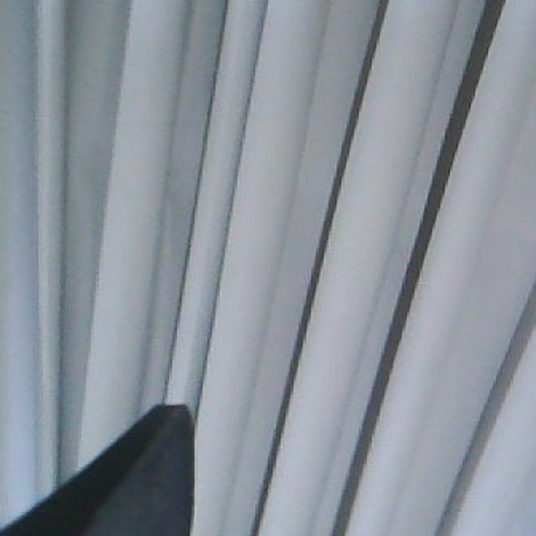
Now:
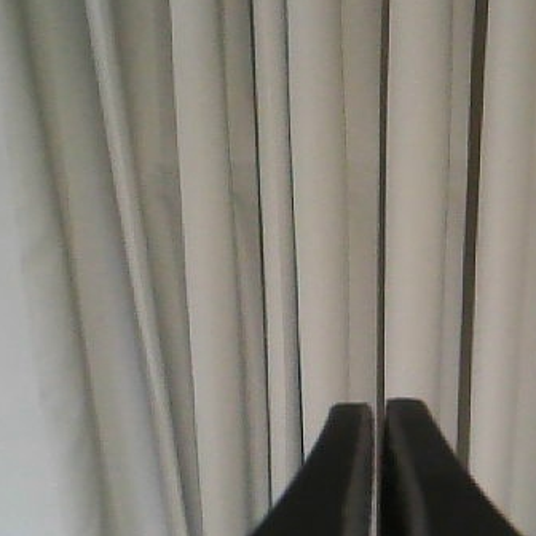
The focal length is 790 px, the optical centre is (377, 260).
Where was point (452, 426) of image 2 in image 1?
[345, 461]
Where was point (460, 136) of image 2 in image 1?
[419, 191]
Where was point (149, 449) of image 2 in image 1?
[29, 426]
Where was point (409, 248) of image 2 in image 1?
[340, 294]
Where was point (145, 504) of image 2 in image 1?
[16, 477]
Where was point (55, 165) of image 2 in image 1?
out of view
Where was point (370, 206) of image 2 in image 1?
[311, 238]
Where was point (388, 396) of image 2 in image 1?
[286, 426]
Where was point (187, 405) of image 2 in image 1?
[77, 392]
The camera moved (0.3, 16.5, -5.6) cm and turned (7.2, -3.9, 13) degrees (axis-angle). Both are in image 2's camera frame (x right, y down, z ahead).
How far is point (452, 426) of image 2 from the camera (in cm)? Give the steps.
Match in image 1: (345, 461)
Lens distortion: small
With the camera's turn undone = (345, 461) rotated by (-7.2, 3.9, -13) degrees = (458, 566)
Disparity in y = 566 - 426 = 140 px
Pixels from centre = 566 - 260 = 306 px
Depth = (focal length × move down - pixels from centre × move ahead) / disparity = (790 × 16.5 - 306 × (-5.6)) / 140 = (13035 - (-1713.6)) / 140 = 14748.6 / 140 = 105.3 cm
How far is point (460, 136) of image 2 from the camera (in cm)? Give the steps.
Match in image 1: (419, 191)
Lens distortion: small
With the camera's turn undone = (419, 191) rotated by (-7.2, 3.9, -13) degrees = (467, 276)
Disparity in y = 276 - 136 = 140 px
Pixels from centre = 276 - 260 = 16 px
Depth = (focal length × move down - pixels from centre × move ahead) / disparity = (790 × 16.5 - 16 × (-5.6)) / 140 = (13035 - (-89.6)) / 140 = 13124.6 / 140 = 93.7 cm
